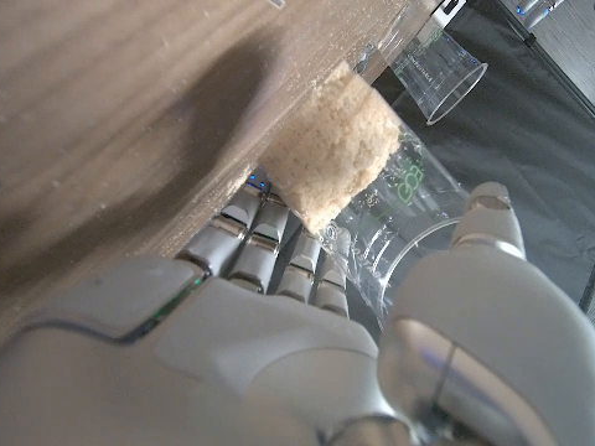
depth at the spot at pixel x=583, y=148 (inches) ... 38
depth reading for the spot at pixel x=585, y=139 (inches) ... 38
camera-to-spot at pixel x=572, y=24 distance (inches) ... 52
